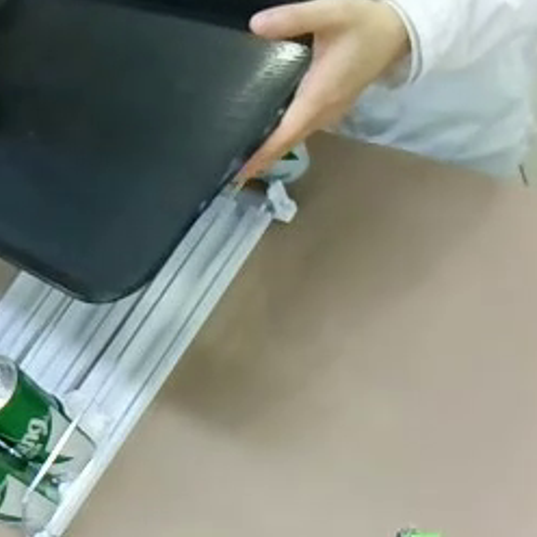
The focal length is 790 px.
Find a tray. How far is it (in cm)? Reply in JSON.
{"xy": [135, 92], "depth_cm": 59.1}
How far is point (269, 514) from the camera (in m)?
0.577
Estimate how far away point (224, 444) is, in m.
0.620
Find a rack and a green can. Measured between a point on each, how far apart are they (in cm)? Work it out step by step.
Rack: at (100, 356), depth ≈ 69.9 cm
Green can: at (1, 395), depth ≈ 54.2 cm
Offset in the image plane ≈ 5.5 cm
Depth offset = 69.9 − 54.2 = 15.7 cm
Straight-line distance = √(offset in the image plane² + depth offset²) = √(5.5² + 15.7²) = 16.6 cm
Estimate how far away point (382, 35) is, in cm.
48.3
